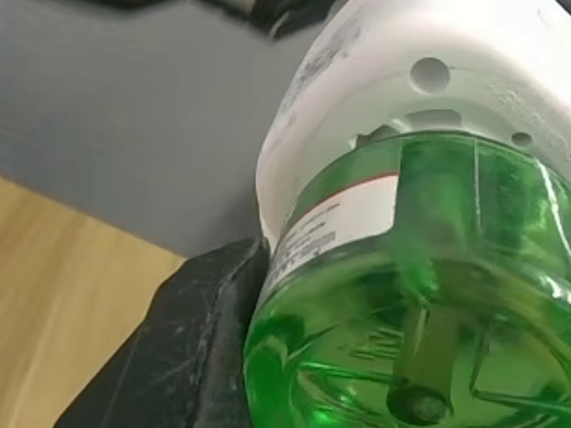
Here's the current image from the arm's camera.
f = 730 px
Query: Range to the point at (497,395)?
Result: 7.9 cm
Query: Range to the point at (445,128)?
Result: 9.9 cm
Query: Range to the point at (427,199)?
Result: 7.9 cm
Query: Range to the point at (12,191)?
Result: 51.3 cm
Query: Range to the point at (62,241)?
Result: 49.2 cm
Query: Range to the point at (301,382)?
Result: 8.2 cm
